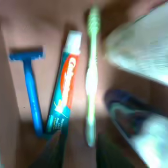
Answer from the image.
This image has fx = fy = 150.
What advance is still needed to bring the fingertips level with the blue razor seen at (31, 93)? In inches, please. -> 3.9 in forward.
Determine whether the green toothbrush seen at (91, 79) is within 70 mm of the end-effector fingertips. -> no
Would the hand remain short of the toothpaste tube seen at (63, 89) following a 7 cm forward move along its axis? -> yes
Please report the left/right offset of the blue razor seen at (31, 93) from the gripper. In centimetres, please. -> Approximately 5.6 cm to the left.
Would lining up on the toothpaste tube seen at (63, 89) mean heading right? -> no
